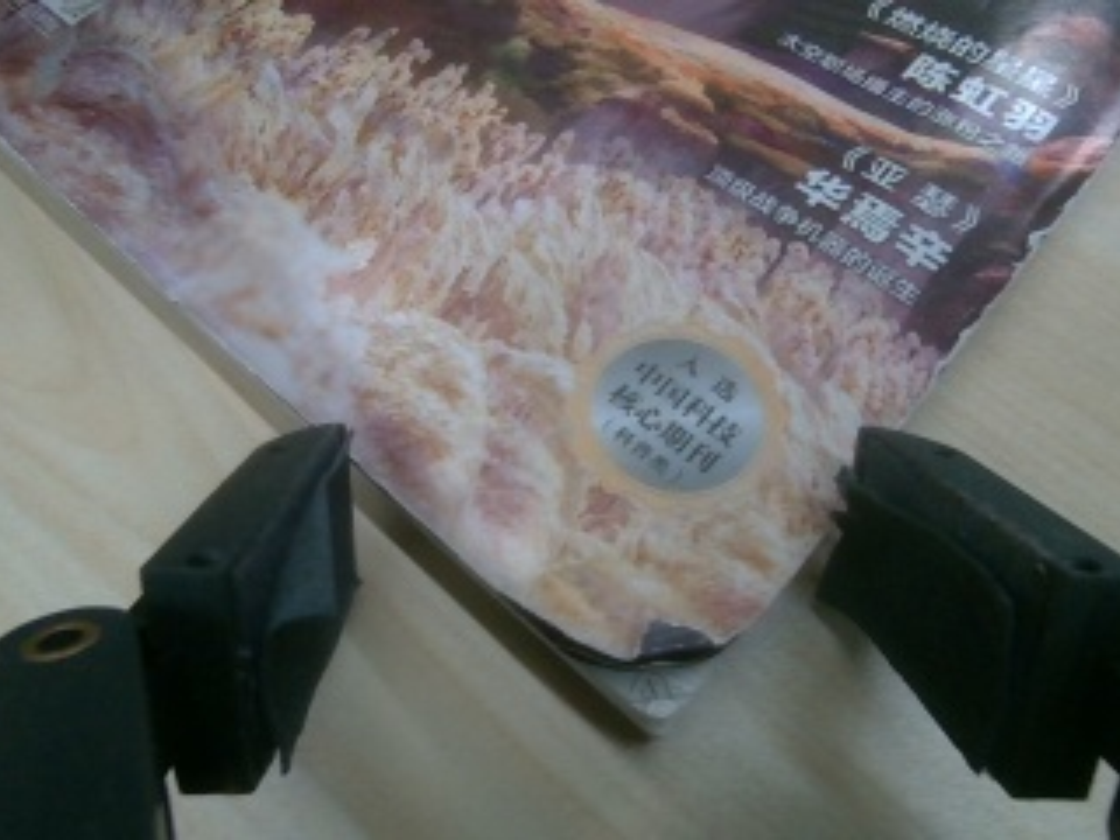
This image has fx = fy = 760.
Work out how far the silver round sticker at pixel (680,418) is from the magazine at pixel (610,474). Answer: In the real scene, the silver round sticker and the magazine are separated by 1.4 centimetres, point to point.
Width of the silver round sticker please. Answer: The true width of the silver round sticker is 2.7 centimetres.
